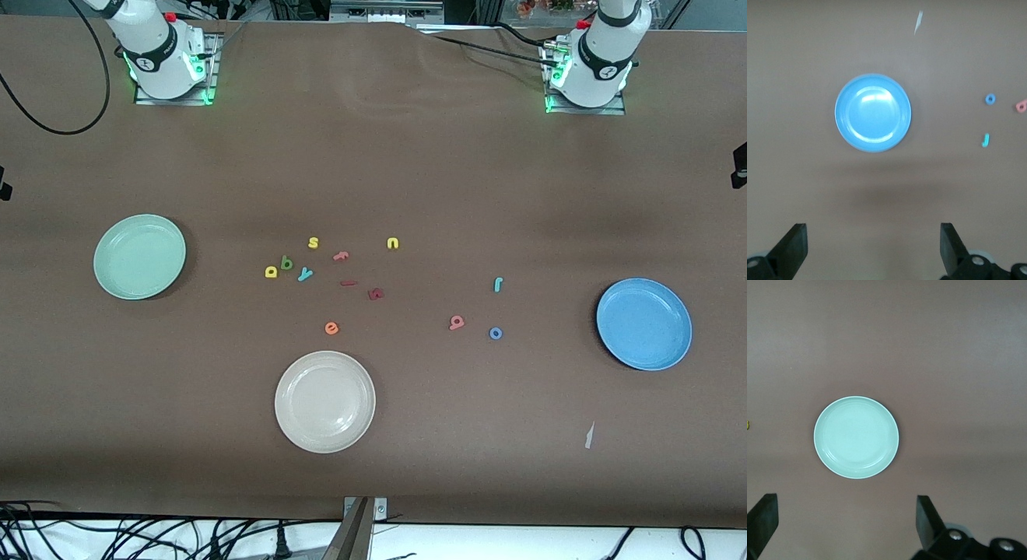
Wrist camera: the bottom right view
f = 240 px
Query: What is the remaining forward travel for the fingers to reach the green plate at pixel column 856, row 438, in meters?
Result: About 0.402 meters.
